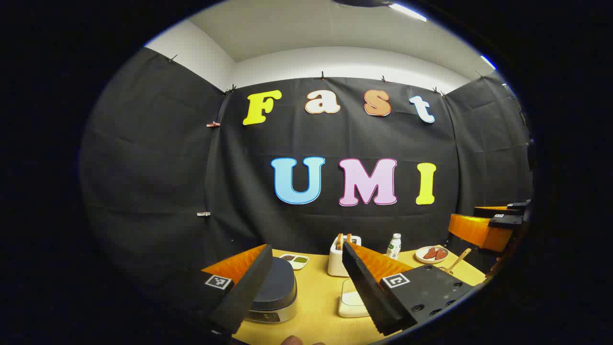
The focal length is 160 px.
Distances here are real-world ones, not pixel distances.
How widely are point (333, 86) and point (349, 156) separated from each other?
62.7 centimetres

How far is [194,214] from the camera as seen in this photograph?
816mm

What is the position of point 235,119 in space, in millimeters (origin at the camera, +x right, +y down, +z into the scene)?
(-561, -494, 1047)

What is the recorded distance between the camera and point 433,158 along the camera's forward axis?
2.349 feet

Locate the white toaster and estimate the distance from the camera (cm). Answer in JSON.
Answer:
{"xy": [338, 261], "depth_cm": 53.9}

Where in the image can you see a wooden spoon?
(457,262)

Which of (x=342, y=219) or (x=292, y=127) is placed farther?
(x=292, y=127)

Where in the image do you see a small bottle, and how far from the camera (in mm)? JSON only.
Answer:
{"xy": [393, 246], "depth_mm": 544}

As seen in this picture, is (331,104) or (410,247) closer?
(410,247)

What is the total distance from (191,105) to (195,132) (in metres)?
0.25

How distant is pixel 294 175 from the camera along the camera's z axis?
935 millimetres

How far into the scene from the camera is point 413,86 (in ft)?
2.63

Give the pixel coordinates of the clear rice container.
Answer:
(352, 301)

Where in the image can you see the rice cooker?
[275, 293]

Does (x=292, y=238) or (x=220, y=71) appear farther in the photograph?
(x=220, y=71)

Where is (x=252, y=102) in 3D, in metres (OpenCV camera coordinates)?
(-0.425, -0.645, 1.037)

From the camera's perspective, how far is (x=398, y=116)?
32.61 inches

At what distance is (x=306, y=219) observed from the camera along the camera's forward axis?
2.957 feet

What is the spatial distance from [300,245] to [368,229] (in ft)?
1.47

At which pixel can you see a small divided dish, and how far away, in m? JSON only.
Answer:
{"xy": [294, 260], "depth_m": 0.724}

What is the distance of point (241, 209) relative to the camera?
954 mm

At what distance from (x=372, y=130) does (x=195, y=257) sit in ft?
5.12

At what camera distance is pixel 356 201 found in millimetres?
860
